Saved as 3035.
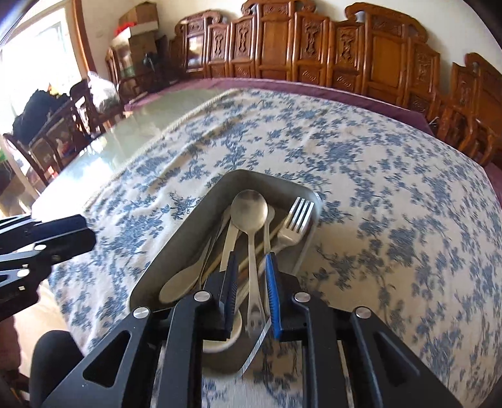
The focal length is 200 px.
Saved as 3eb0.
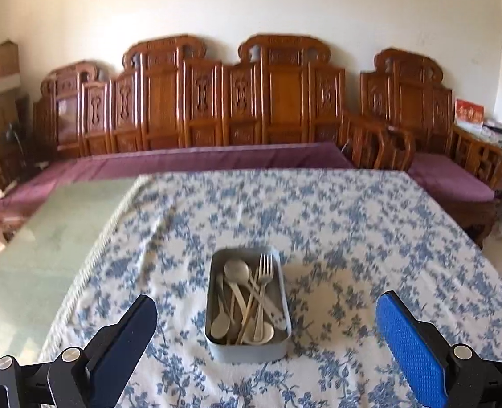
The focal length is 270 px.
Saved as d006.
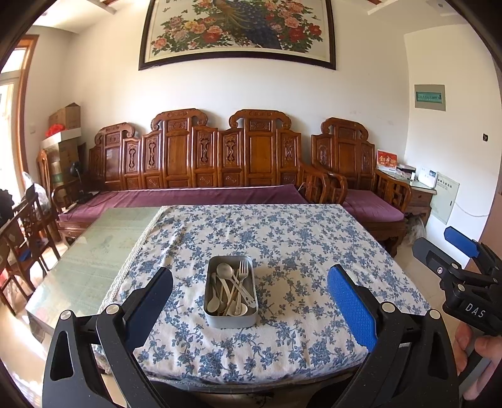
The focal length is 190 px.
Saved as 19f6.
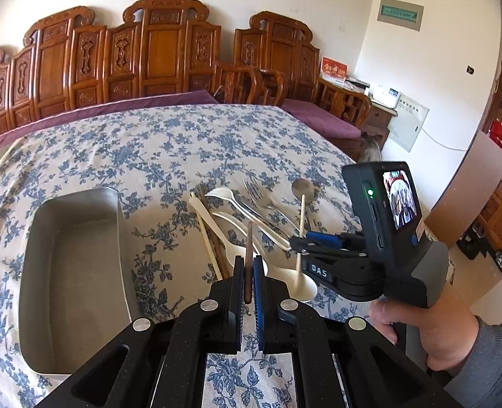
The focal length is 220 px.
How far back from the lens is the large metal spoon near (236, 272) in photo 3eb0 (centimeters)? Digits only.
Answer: 47.7
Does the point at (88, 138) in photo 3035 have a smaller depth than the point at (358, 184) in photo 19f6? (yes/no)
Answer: No.
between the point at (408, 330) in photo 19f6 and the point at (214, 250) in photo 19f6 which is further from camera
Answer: point at (214, 250) in photo 19f6
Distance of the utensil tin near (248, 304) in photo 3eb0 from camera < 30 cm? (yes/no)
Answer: No.
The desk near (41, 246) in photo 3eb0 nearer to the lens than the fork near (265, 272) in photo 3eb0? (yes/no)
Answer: No.
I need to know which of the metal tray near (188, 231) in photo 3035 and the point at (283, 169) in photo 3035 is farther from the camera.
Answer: point at (283, 169) in photo 3035
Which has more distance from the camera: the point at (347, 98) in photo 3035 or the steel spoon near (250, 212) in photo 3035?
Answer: point at (347, 98) in photo 3035
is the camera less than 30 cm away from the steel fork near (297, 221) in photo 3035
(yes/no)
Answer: Yes.
